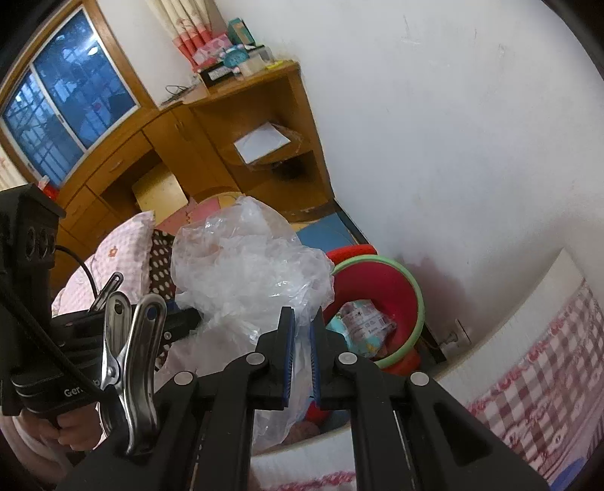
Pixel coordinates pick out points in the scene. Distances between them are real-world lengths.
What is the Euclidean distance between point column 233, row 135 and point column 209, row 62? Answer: Approx. 0.455 m
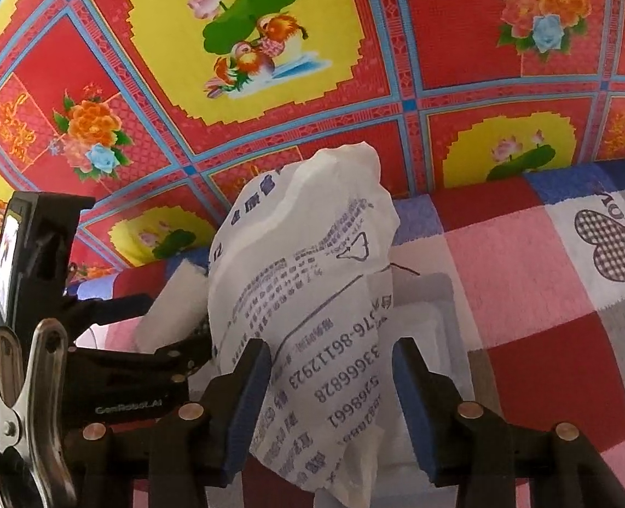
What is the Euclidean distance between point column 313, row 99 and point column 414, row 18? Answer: Approx. 0.072 m
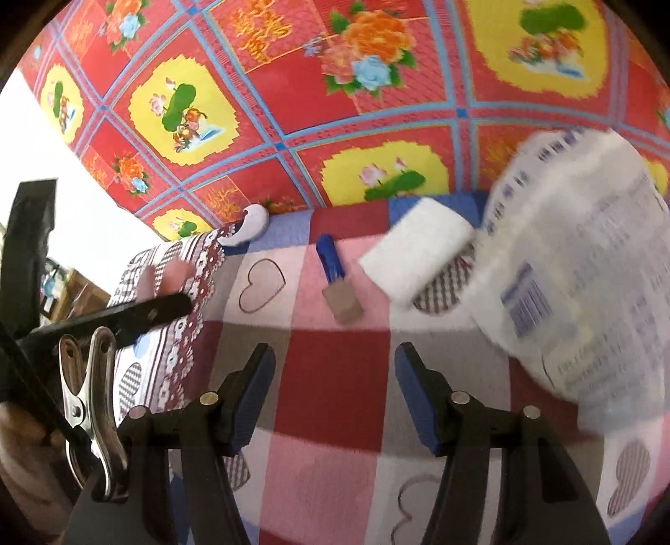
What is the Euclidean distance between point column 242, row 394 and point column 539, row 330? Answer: Approx. 0.133 m
